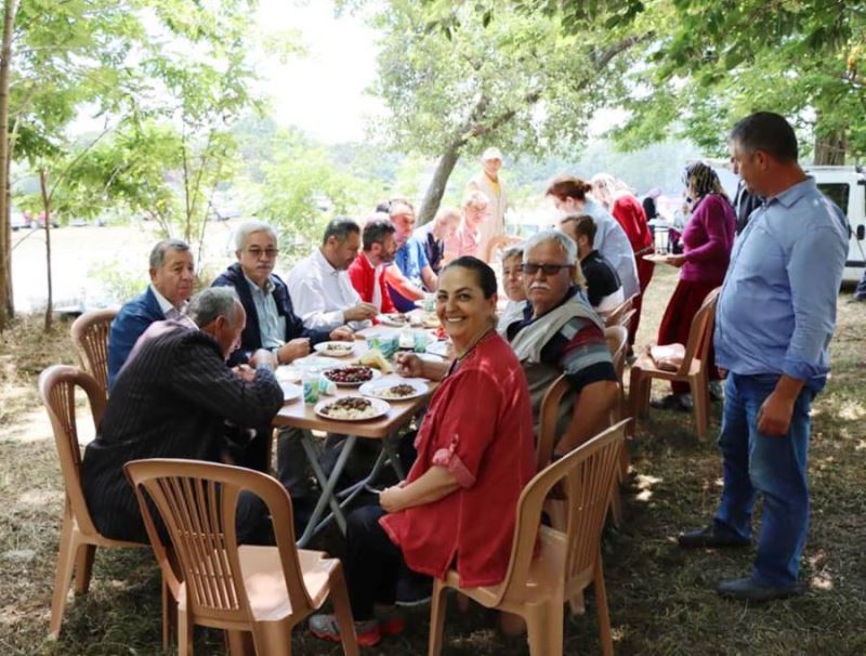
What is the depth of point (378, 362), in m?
3.354
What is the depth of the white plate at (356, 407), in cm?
275.3
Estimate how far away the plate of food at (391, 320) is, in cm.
458.8
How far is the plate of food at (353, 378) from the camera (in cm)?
312.5
